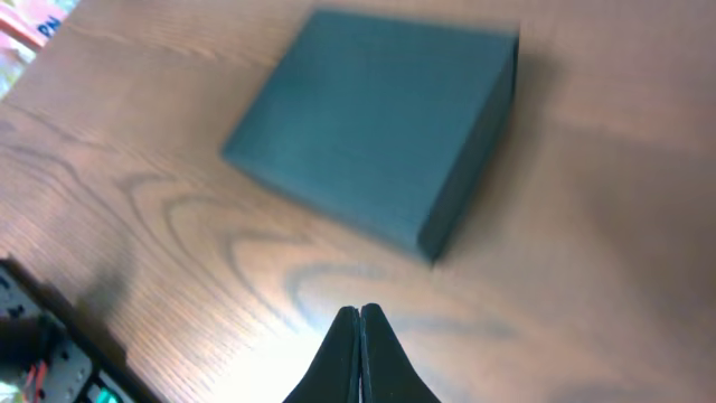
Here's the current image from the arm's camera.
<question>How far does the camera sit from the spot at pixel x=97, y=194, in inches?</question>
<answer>Approximately 19.8 inches.</answer>
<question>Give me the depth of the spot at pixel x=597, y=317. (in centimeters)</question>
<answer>Approximately 25.7 centimeters.</answer>
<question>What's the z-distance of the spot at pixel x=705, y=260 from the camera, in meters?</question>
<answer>Approximately 0.248 meters.</answer>
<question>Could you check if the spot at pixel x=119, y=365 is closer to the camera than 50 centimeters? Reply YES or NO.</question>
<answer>YES.</answer>
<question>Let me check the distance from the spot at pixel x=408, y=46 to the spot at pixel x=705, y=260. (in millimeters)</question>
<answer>Approximately 263 millimeters.</answer>
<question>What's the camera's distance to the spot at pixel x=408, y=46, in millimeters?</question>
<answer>Approximately 296 millimeters.</answer>
